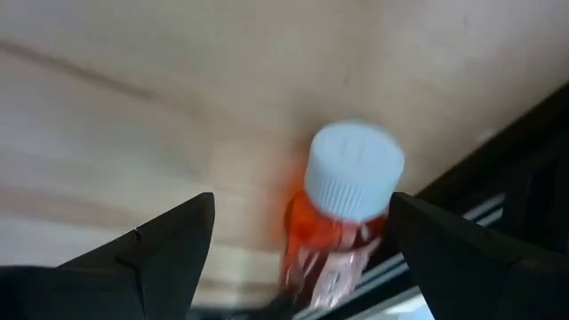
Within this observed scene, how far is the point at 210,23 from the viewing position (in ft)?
0.256

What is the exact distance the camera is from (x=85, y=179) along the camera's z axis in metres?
0.117

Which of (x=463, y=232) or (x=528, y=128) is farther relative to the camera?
(x=528, y=128)

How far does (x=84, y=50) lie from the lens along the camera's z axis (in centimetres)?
7.9

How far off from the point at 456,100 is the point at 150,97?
0.362ft

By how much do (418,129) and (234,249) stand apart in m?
0.124

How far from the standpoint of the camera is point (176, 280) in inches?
2.94

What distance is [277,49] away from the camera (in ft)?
0.282

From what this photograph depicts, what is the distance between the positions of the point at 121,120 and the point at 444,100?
117 mm

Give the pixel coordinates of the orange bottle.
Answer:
[342,214]

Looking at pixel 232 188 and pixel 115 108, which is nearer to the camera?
pixel 115 108

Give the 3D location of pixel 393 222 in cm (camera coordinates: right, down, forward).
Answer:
(4.1, 2.3, 10.7)

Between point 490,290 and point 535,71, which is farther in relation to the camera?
point 535,71

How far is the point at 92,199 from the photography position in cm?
12.7

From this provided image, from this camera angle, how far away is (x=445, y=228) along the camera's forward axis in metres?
0.077

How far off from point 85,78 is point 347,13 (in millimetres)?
78

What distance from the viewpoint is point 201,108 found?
0.099 metres

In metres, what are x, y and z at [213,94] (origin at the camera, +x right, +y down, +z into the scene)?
(-0.023, -0.021, 0.095)
